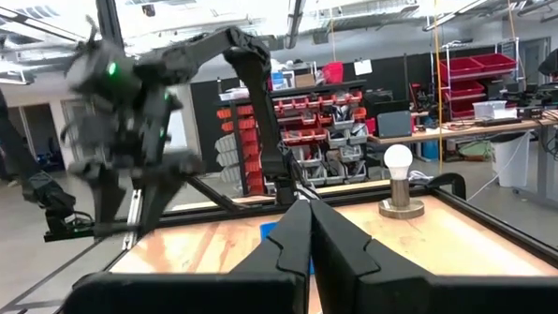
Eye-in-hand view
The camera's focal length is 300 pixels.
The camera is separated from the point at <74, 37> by 4341 mm.
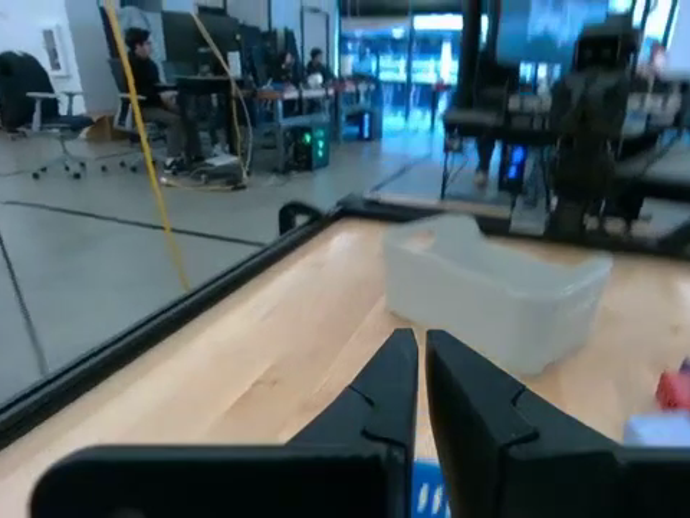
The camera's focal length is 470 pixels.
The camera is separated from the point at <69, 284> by 2609 mm.
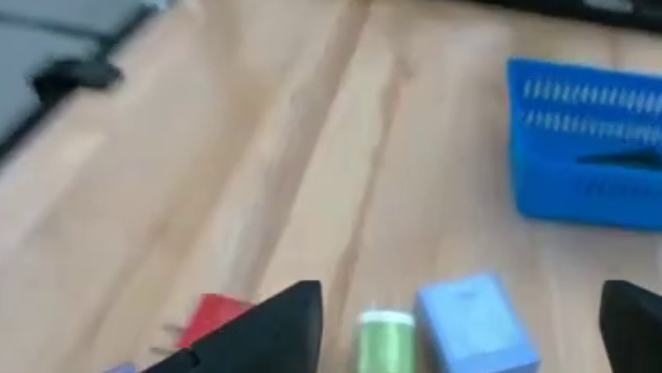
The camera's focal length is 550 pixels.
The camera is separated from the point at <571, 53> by 491 mm.
